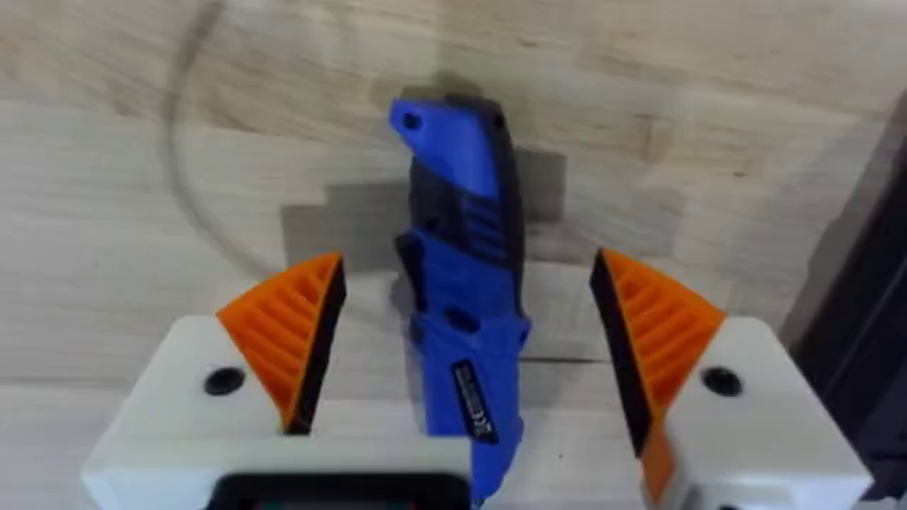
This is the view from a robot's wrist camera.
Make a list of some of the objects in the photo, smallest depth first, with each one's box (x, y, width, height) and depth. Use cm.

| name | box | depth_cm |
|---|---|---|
| blue folding utility knife | [390, 96, 140, 406] | 21.2 |
| black plastic object | [794, 144, 113, 355] | 27.5 |

